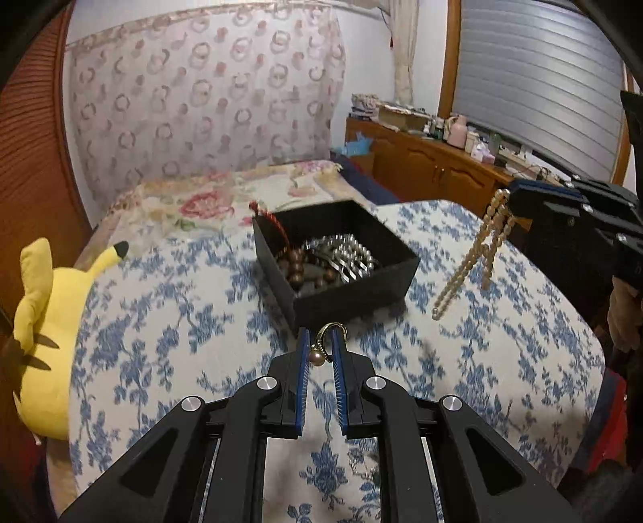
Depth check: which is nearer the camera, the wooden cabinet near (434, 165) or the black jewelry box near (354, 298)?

black jewelry box

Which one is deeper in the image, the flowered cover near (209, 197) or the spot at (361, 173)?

spot at (361, 173)

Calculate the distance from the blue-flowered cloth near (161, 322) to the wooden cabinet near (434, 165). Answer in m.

1.649

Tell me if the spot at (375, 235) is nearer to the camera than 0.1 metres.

no

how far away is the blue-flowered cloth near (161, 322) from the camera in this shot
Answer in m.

0.209

